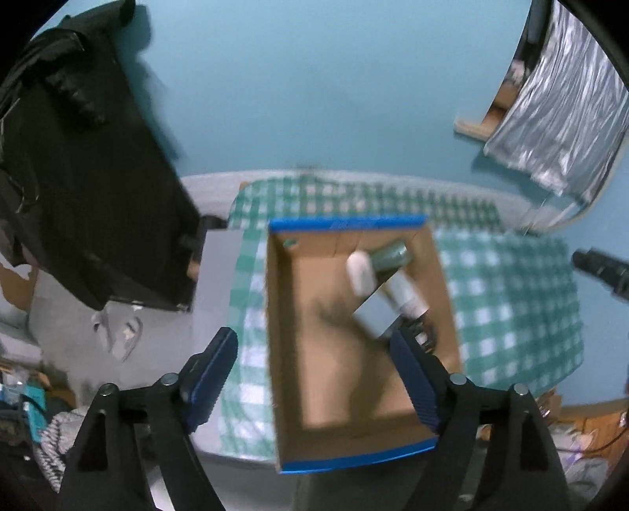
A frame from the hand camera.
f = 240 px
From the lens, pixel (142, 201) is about 62 centimeters away.
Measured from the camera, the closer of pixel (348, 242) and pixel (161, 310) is pixel (348, 242).
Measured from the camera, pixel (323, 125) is 67 centimeters away.
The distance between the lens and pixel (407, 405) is 31 centimeters.
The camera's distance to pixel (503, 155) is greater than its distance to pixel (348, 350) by 25 centimeters.
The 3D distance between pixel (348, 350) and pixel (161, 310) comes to 108 centimeters.
